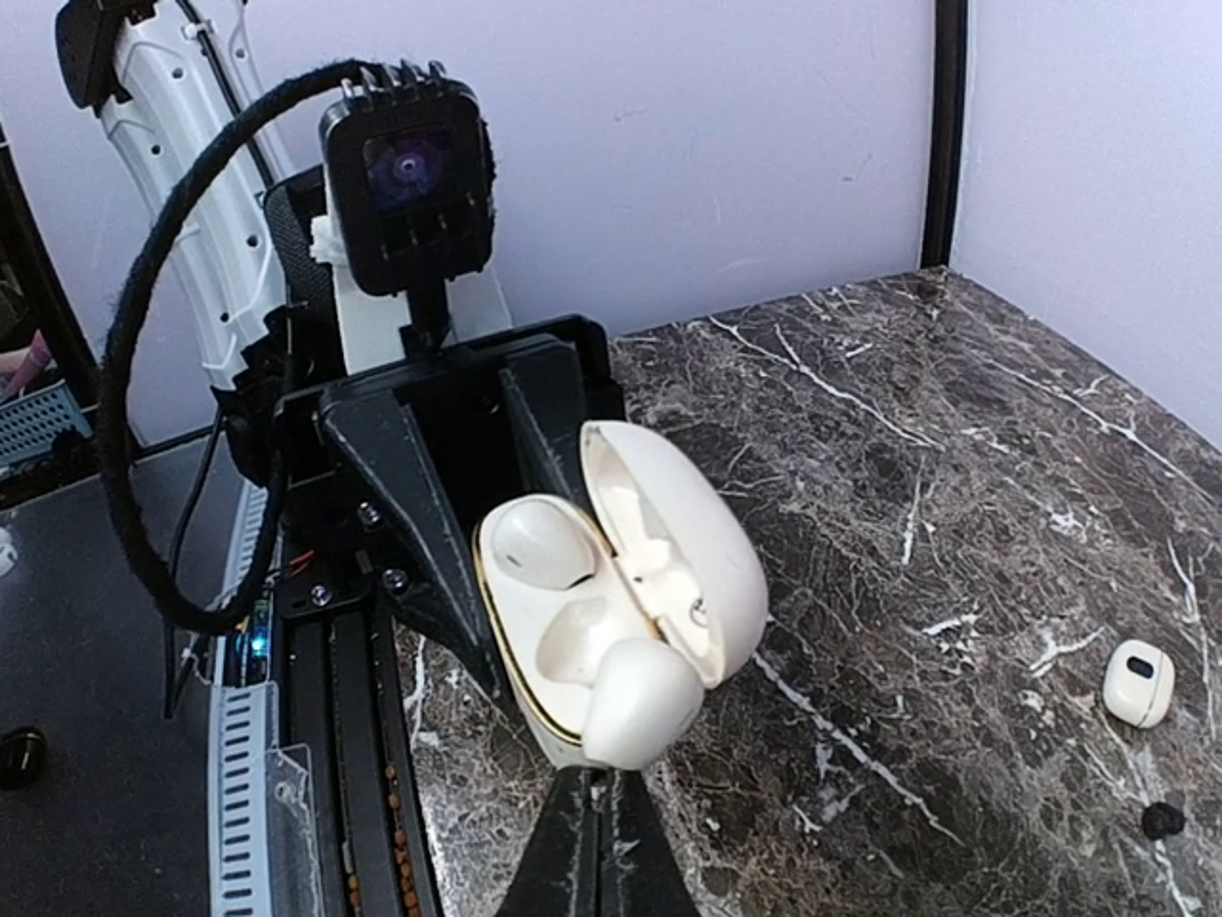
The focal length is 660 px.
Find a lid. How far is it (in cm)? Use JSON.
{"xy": [684, 554], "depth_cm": 9.0}
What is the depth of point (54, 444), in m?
0.602
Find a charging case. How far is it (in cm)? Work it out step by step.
Pixel: (646, 616)
Endpoints: (515, 690), (719, 498)
Size in the image = √((719 - 515)² + (690 - 498)²) = 280 px
Real size ≈ 4.2 cm
Depth = focal length · real size / size in the image = 660 · 4.2 / 280 = 9.9 cm
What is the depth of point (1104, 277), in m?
0.529
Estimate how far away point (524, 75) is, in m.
0.530
